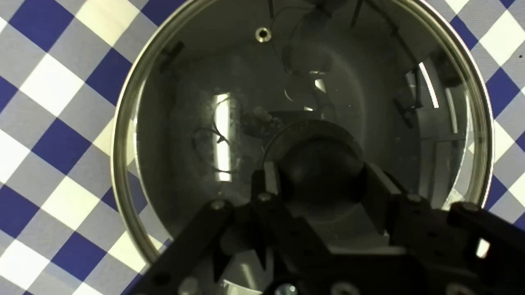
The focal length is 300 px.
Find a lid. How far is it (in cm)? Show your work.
Position in the image: (250, 66)
Edge pixels: (113, 141), (480, 77)
Span in pixels = √((480 − 113)² + (141 − 77)²) = 373 px
Physical span ≈ 24.4 cm
Distance = focal length × physical span ÷ span in pixels = 300 × 24.4 ÷ 373 = 19.6 cm
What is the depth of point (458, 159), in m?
0.209
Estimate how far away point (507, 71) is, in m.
0.338
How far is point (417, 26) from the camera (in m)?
0.197
